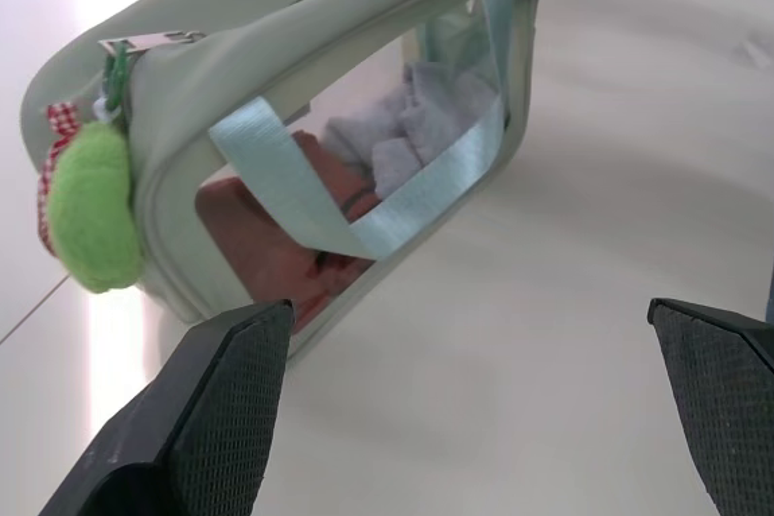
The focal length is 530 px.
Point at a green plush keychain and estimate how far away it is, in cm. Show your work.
Position in the image: (89, 229)
Edge pixels: (43, 175), (130, 169)
Span in the image = sqrt((130 - 43)^2 + (175 - 169)^2) = 87 px
Actual span: about 2.6 cm
Depth = focal length * actual span / span in the image = 530 * 2.6 / 87 = 15.8 cm
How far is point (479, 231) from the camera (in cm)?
32.1
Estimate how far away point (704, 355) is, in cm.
8.4
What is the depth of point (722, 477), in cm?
8.0
